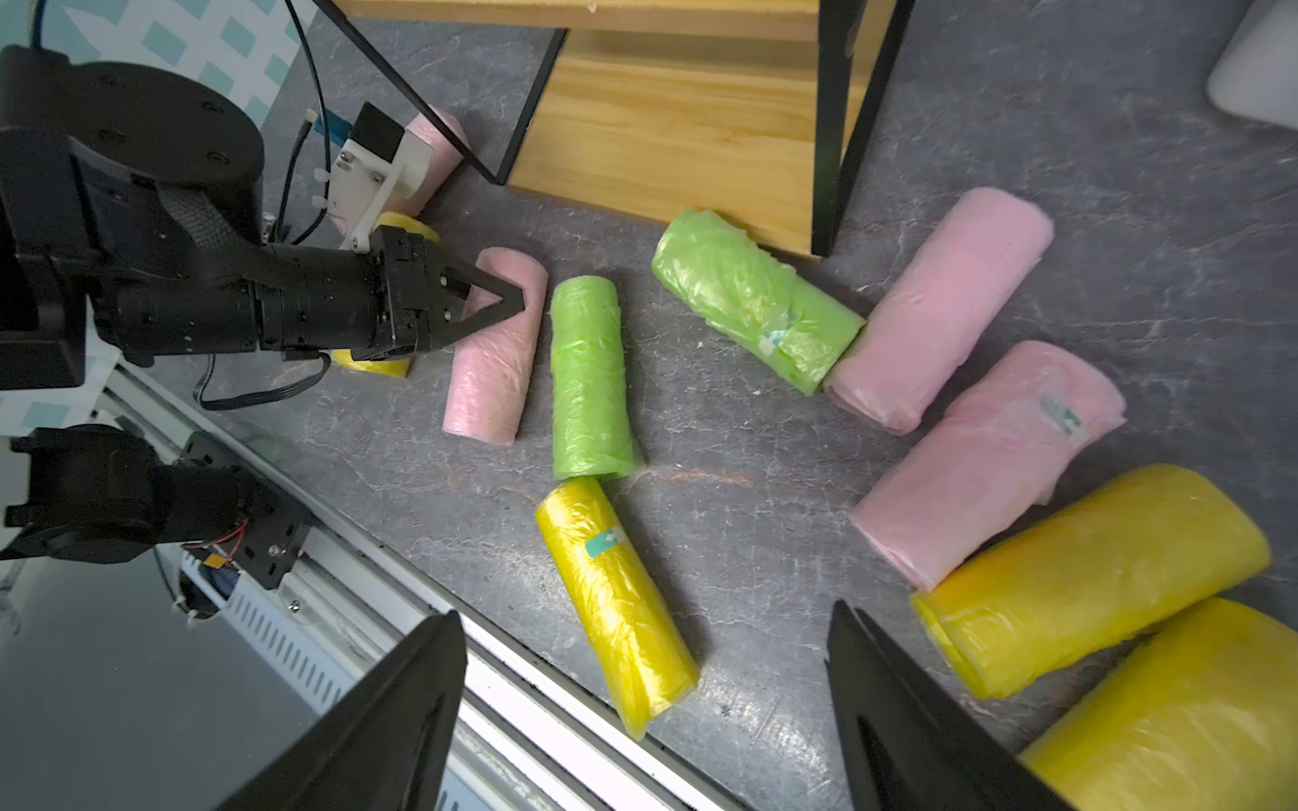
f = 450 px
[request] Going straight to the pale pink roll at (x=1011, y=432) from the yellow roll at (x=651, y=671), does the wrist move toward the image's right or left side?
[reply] Right.
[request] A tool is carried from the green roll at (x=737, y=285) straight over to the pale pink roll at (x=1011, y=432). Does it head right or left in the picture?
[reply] Right.
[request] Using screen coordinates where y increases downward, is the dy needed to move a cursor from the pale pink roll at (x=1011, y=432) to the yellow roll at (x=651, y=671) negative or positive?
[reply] Positive.
